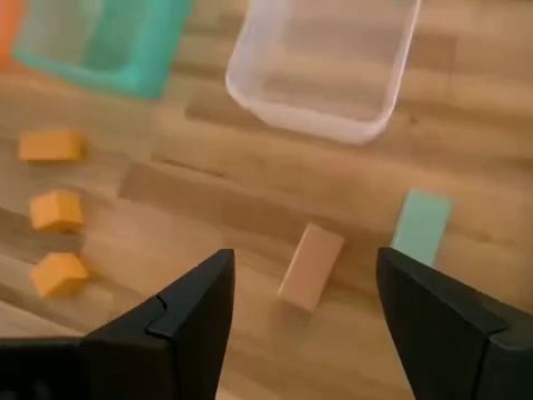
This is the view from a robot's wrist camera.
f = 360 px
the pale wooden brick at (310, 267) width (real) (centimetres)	3.1
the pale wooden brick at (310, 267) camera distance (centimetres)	28.4
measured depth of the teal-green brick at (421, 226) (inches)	10.4
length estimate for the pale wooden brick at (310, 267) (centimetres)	6.2
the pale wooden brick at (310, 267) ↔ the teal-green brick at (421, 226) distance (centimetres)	8.9
